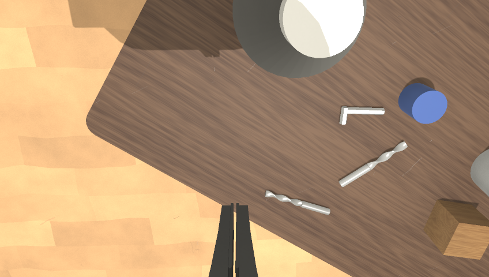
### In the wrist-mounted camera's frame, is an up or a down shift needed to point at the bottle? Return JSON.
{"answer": "up"}

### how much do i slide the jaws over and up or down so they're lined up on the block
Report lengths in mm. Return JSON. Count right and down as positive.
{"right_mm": 217, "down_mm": 132}

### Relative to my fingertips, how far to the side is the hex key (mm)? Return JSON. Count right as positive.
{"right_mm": 115}

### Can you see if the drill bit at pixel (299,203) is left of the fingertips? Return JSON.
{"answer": false}

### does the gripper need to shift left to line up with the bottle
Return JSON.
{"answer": false}

